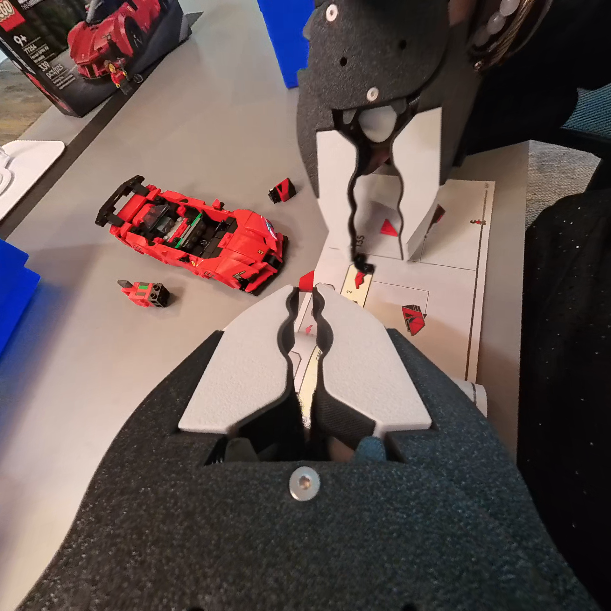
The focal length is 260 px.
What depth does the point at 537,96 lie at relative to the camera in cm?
22.1

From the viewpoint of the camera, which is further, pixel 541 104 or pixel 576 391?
pixel 541 104

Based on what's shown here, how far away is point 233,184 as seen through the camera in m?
0.288

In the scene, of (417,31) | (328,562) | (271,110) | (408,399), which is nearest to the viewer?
(328,562)

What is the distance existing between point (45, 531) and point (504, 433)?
1.008 feet

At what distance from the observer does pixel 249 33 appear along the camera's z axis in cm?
44.2

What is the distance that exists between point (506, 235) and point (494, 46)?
0.119m

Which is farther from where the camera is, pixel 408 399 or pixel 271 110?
pixel 271 110

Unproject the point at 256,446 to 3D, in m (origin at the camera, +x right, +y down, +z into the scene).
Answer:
(-0.014, 0.040, 0.072)

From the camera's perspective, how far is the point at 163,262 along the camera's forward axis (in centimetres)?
25.1

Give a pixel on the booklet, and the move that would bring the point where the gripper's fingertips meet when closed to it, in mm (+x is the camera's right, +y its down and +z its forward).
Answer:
(456, 297), offset (110, 3, 42)

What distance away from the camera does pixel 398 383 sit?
0.245ft

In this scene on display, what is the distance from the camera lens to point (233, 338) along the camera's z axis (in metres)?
0.092

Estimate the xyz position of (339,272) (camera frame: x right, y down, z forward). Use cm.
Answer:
(2.8, -2.8, 21.5)

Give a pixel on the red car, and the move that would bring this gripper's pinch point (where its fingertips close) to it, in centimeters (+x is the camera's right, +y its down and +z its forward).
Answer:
(198, 236), offset (-10.4, -5.8, 10.5)

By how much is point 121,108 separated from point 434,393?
597mm

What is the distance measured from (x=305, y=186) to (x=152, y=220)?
15.2 centimetres

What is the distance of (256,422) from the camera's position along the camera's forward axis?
66 millimetres

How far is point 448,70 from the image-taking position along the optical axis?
133 mm
